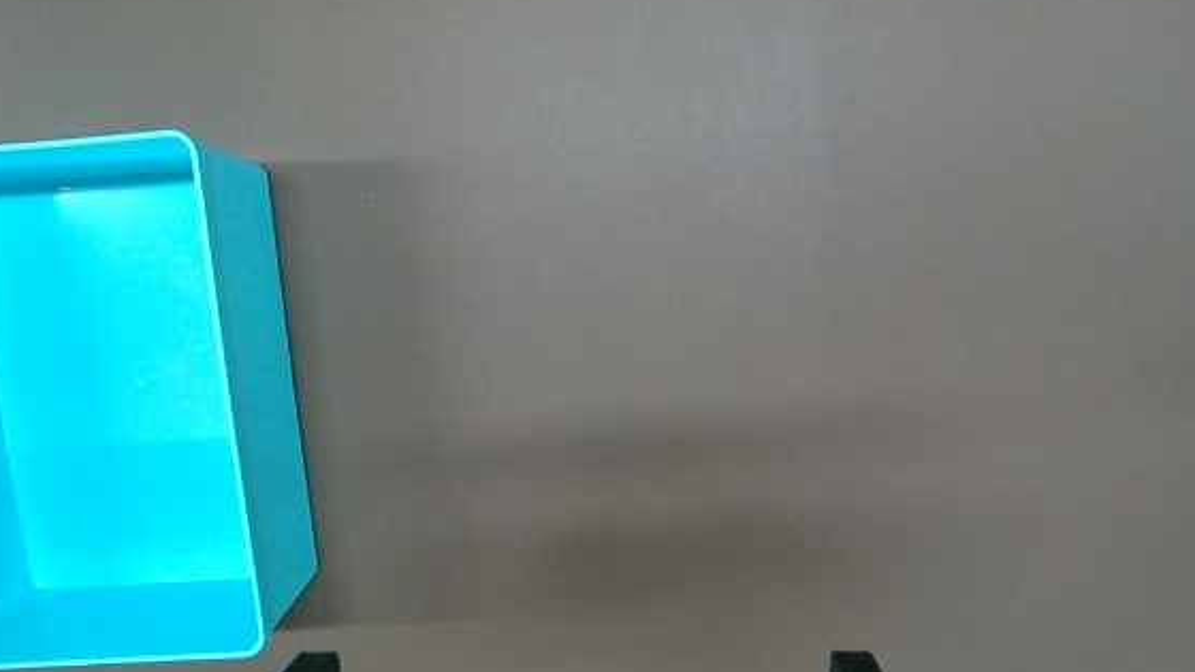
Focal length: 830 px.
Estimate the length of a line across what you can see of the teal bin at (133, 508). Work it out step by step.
True span ≈ 32.7 cm
Opposite edges: (109, 138), (136, 660)
Span in pixels = √((136 − 109)² + (660 − 138)²) = 523 px
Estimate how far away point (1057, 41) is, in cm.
53.1
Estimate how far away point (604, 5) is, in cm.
53.8
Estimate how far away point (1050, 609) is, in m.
0.592
